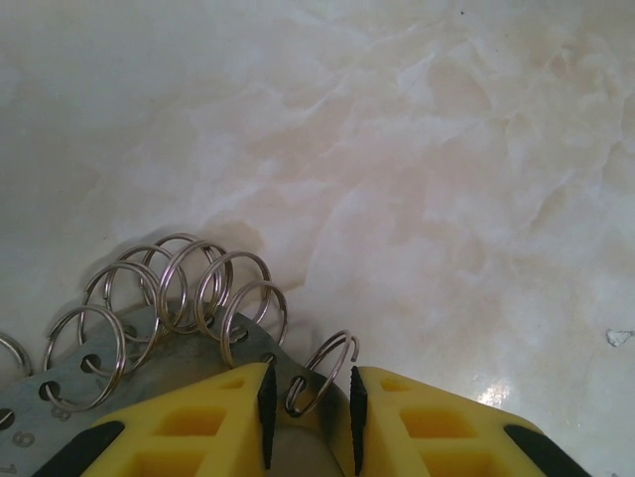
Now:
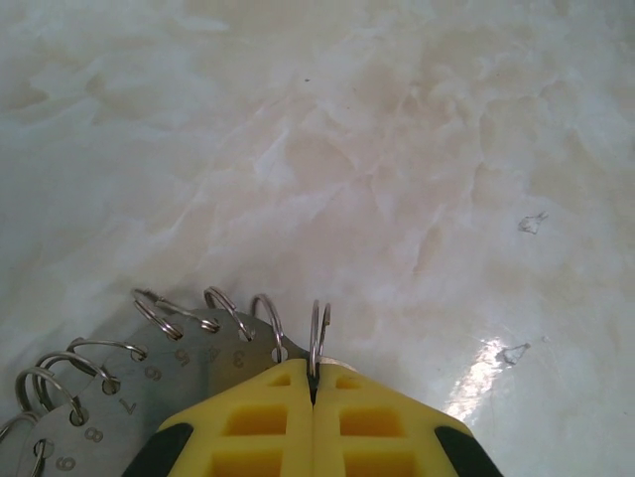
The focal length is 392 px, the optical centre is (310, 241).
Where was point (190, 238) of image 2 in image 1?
[324, 124]
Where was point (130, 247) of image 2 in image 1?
[265, 115]
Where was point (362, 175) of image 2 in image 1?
[499, 117]
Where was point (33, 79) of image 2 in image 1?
out of view
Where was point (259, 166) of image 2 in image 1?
[401, 78]
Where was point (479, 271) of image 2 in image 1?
[597, 245]
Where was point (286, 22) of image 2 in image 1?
out of view
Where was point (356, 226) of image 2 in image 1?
[484, 163]
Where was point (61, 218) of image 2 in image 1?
[206, 68]
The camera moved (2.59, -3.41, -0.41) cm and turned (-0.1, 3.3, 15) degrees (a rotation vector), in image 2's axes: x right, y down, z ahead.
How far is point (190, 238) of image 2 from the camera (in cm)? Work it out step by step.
Same point in image 1: (324, 124)
Lens distortion: small
Without the rotation = (324, 124) rotated by (0.1, -3.3, -15) degrees = (271, 126)
Parallax in y = 126 − 238 = -112 px
Pixels from centre = 126 − 241 = -115 px
Depth = (focal length × move down − pixels from centre × move ahead) ÷ parallax = (392 × (-3.41) − (-115) × (-0.41)) ÷ (-112) = (-1336.72 − 47.15) ÷ (-112) = -1383.87 ÷ (-112) = 12.4 cm
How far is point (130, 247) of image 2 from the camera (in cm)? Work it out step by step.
Same point in image 1: (265, 115)
Lens distortion: small
Without the rotation = (265, 115) rotated by (0.1, -3.3, -15) degrees = (211, 132)
Parallax in y = 132 − 247 = -115 px
Pixels from centre = 132 − 241 = -109 px
Depth = (focal length × move down − pixels from centre × move ahead) ÷ parallax = (392 × (-3.41) − (-109) × (-0.41)) ÷ (-115) = (-1336.72 − 44.69) ÷ (-115) = -1381.41 ÷ (-115) = 12.0 cm
